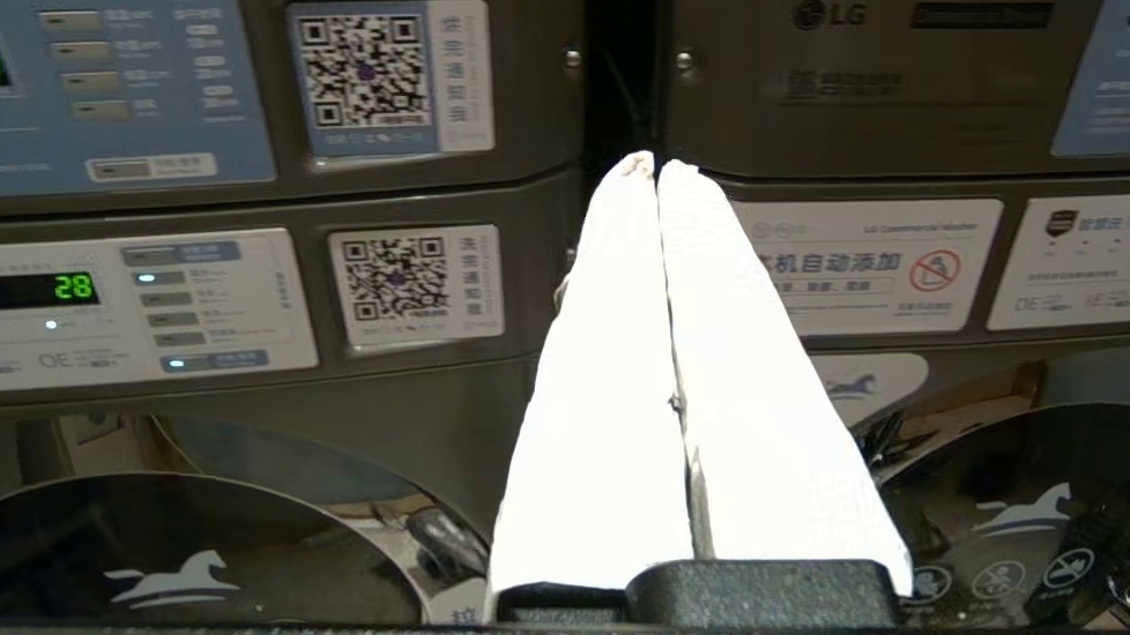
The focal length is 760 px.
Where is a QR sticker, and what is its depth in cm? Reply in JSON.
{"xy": [362, 54], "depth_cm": 39.7}
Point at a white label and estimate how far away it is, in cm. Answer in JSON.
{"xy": [876, 264], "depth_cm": 49.0}
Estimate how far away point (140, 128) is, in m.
0.396
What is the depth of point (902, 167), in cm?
45.4
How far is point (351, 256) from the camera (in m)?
0.460
